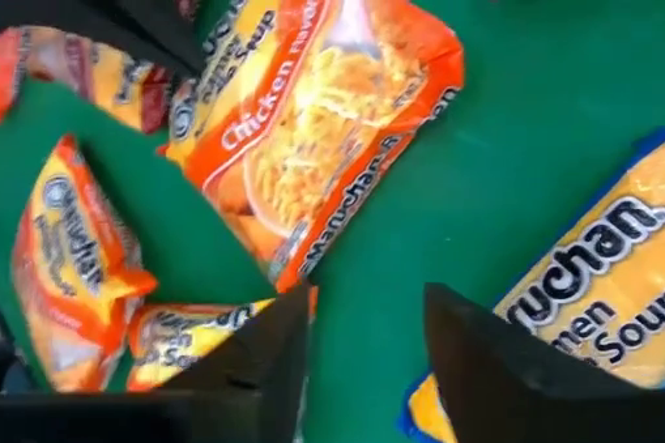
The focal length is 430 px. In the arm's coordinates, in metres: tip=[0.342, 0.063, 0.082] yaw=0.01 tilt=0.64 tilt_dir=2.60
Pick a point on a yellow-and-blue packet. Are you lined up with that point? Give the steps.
Yellow-and-blue packet: pixel (606, 294)
Where the gripper would land if lowered vertically: (465, 271)
Offset right in the picture ~ 0.050 m
Offset up in the picture ~ 0.000 m
Picture right, in the arm's axes = (cos(yaw), sin(yaw)) = (cos(0.01), sin(0.01)) = (1.000, 0.010)
Picture up, in the arm's axes = (-sin(yaw), cos(yaw)) = (-0.010, 1.000)
Move = offset right * picture right + offset up * picture up = 0.050 * (1.000, 0.010) + 0.000 * (-0.010, 1.000) = (0.050, 0.001) m
New position = tip + move = (0.342, 0.063) + (0.050, 0.001) = (0.392, 0.064) m
Length of the move = sqrt(0.050**2 + 0.001**2) = 0.050 m
Lined up (within 0.02 m)? 0.050 >= 0.02, so no
